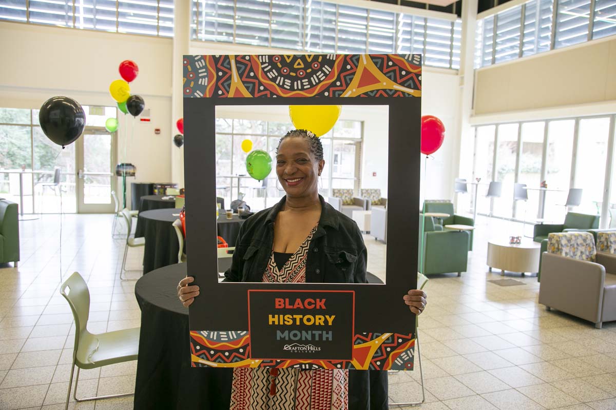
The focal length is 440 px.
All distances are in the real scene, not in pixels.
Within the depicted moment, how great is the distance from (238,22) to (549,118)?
8.37 meters

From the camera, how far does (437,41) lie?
13523 millimetres

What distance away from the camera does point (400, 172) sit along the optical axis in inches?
46.3

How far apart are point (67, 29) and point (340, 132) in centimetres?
721

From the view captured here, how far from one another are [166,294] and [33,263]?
4.87 m

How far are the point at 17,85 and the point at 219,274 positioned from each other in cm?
1163

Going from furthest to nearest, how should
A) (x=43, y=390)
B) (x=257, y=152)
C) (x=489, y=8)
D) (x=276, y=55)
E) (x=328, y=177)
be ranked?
(x=489, y=8) → (x=257, y=152) → (x=43, y=390) → (x=328, y=177) → (x=276, y=55)

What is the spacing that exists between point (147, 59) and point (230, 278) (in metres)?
11.2

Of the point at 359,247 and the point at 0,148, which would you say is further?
the point at 0,148

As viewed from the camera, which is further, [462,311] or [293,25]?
[293,25]

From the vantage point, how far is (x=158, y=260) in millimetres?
4938

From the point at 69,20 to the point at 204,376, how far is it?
11540 millimetres

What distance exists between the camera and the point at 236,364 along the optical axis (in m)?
1.24

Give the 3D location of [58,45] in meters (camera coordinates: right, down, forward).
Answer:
(-6.04, -3.88, 10.57)

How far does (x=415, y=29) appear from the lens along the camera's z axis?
13273 millimetres

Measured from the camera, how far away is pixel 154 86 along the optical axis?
37.1 feet

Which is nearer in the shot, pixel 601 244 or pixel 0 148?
pixel 601 244

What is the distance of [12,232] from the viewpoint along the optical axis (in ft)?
18.9

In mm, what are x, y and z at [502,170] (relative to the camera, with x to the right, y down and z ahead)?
(5658, -991, 12656)

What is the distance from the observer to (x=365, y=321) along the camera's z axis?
3.97ft

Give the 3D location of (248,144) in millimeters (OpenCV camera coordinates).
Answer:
(-1257, -1279, 9242)

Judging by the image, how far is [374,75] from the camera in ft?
3.80

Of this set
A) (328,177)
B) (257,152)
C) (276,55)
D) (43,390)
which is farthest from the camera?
(257,152)
